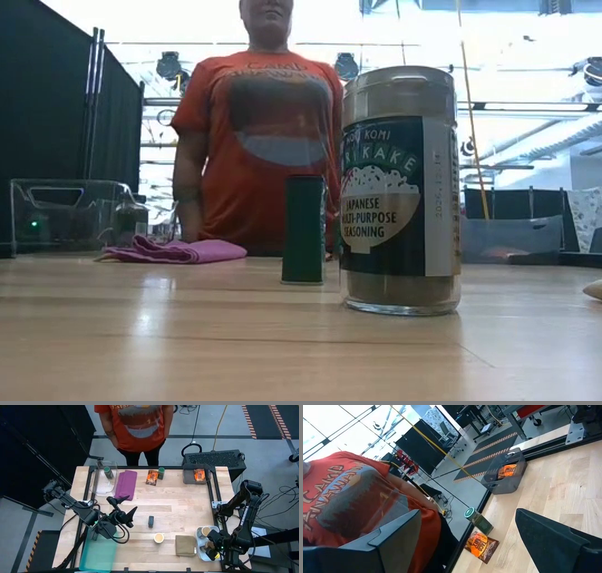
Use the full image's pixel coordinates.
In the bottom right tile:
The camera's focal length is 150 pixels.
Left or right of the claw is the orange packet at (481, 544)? right
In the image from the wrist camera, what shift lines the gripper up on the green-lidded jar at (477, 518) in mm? 66 millimetres to the right; 207 millimetres down
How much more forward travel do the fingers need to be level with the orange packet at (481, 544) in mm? approx. 320 millimetres
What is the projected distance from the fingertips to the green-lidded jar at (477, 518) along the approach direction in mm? approx. 349 millimetres
